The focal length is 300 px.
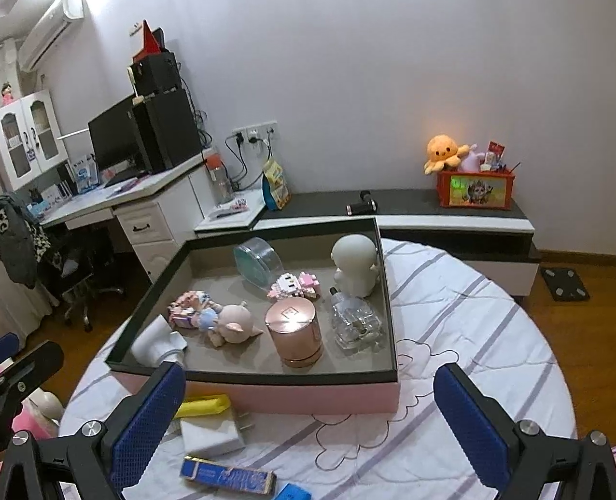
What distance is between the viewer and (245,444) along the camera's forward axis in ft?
0.676

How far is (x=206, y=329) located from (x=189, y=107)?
136.4 cm

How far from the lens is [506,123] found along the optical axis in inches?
41.03

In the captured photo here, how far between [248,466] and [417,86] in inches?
53.91

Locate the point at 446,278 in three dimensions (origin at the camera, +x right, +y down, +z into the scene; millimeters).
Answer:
(166, 31, 328)

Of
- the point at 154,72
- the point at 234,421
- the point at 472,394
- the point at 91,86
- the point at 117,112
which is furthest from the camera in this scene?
the point at 91,86

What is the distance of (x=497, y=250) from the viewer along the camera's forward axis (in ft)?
3.334

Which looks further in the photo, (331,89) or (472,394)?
(331,89)

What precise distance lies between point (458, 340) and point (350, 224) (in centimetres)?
19.8

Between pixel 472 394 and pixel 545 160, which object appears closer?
pixel 472 394

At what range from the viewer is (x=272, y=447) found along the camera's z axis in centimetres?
20.1

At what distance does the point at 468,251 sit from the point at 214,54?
4.799ft

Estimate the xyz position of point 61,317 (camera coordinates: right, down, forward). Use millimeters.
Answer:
(-1937, 462, 1692)

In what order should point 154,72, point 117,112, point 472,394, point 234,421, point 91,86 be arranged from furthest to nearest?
point 91,86, point 117,112, point 154,72, point 234,421, point 472,394

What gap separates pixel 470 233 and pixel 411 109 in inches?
23.48

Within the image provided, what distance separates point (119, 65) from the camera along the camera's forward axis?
129.3 cm

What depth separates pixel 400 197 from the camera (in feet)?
4.171

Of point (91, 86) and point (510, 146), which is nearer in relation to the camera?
point (510, 146)

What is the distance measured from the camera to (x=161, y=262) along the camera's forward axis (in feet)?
4.204

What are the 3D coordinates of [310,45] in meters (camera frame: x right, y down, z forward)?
(0.012, -0.916, 1.101)

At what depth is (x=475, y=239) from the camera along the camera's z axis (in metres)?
1.026

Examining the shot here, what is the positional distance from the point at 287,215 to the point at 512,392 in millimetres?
1176

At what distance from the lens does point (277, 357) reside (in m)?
0.279
